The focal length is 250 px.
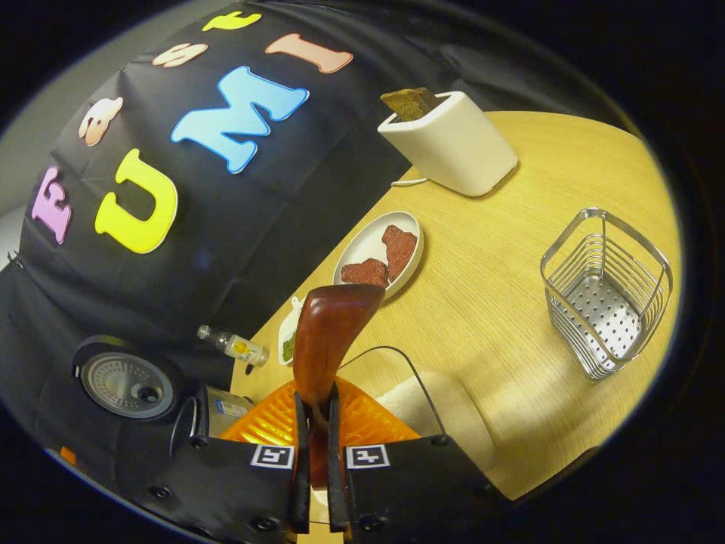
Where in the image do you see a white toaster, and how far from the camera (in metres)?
(449, 143), 0.258 metres

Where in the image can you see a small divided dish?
(289,340)

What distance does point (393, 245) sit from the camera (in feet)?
1.382

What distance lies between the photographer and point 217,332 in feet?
1.628

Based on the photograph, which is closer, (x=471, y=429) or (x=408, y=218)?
(x=471, y=429)

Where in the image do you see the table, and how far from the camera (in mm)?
(513,317), 215 mm

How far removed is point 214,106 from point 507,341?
92.0cm

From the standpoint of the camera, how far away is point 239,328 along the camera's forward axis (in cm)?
76.3

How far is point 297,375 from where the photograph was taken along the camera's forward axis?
97 mm

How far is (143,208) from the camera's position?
51.0cm

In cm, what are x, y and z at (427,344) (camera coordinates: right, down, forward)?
(8.2, 9.9, 27.8)

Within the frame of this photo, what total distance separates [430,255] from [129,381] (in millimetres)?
623

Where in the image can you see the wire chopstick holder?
[604, 291]

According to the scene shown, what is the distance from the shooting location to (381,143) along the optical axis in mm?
693

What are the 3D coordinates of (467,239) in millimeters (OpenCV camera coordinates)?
(156, -54, 329)

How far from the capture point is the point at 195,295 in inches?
26.01

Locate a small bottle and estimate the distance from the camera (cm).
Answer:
(230, 346), 49.7 cm

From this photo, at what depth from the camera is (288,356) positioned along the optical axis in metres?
0.459

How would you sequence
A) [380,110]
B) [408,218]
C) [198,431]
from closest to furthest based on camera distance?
[198,431], [408,218], [380,110]

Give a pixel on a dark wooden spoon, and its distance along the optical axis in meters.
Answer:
(328, 332), 0.086 meters

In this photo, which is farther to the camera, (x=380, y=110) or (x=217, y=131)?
(x=380, y=110)

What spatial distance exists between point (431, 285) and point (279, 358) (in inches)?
15.00

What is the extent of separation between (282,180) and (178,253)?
418 millimetres
